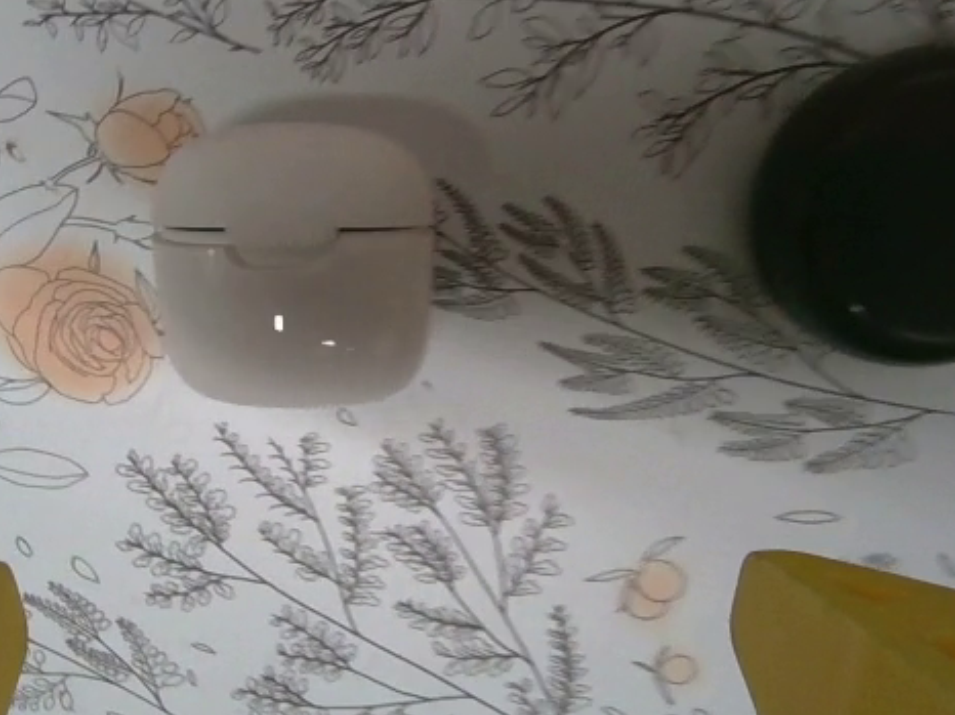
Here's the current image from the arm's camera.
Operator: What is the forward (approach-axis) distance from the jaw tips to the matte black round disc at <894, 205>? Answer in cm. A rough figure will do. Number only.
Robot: 4
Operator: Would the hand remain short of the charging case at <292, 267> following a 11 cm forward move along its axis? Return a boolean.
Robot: false
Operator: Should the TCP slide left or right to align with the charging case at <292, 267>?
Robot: left
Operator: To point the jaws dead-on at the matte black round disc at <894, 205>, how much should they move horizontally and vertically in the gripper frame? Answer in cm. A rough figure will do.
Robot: right by 8, up by 3
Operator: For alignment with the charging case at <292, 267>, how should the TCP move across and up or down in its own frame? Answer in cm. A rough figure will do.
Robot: left by 1, up by 2
